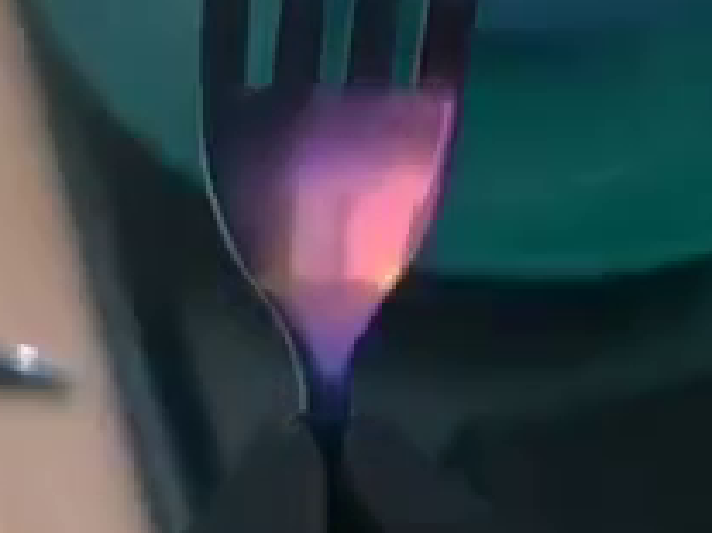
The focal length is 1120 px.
the metal fork located at [335, 183] / the plate located at [627, 146] distance (centimetres):
22
distant one of the metal fork located at [335, 183], the plate located at [627, 146]:
plate
the spot at pixel [294, 496] z-depth (centimetres):
9
the spot at pixel [87, 5] camera distance (centimetres):
29
camera depth of the spot at pixel [5, 283] (centimetres):
28
